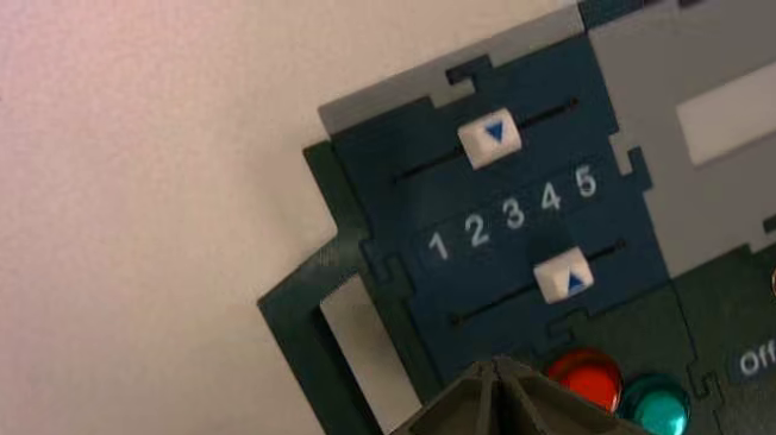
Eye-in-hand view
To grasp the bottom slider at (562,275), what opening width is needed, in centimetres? roughly 2.0 cm
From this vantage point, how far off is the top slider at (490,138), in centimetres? 16.8 cm or so.
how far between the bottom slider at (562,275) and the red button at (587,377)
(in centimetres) ~4.2 cm
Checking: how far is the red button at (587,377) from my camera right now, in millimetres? It's about 196 mm away.
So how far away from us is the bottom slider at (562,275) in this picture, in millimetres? The camera is 184 mm from the bottom slider at (562,275).
